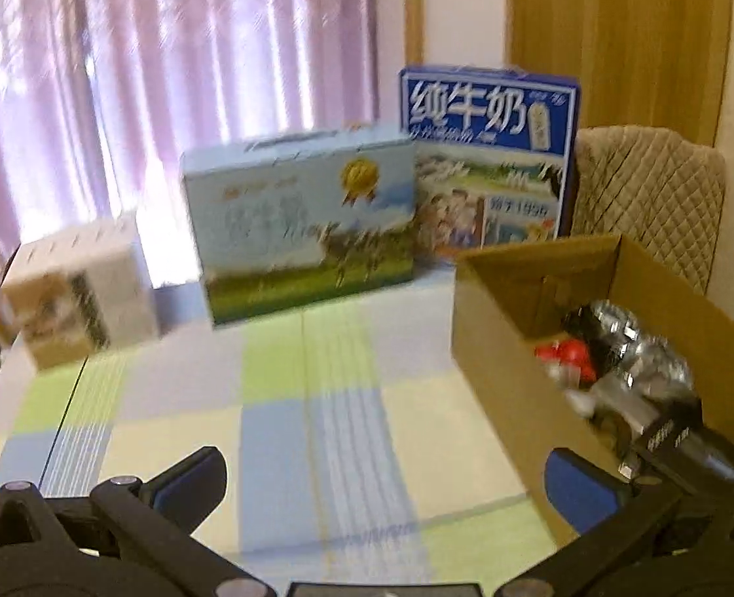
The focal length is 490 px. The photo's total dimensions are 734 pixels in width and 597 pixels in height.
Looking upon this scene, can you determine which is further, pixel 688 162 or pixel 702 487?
pixel 688 162

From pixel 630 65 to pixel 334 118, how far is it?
36.91 inches

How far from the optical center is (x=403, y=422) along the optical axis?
46.1cm

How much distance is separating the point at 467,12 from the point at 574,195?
356 mm

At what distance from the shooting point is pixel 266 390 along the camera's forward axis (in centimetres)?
50.2

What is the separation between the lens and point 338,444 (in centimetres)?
43.9

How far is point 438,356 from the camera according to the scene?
1.766ft

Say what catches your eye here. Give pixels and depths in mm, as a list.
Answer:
- white box (80,290): 504 mm
- checked tablecloth (283,388): 506 mm

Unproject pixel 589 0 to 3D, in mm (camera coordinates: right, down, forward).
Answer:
(332, -464, 591)

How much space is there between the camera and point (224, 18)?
3.987ft

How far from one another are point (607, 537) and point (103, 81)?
1543mm

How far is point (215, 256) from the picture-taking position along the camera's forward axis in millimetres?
548

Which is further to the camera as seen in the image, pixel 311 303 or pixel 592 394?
pixel 311 303

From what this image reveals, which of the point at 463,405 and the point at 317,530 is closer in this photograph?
the point at 317,530

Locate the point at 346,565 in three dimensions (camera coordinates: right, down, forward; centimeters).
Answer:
(-1.7, 20.3, 33.4)

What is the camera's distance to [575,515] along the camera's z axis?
0.357 feet

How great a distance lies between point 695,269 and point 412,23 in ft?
2.509

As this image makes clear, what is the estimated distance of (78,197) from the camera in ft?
4.428
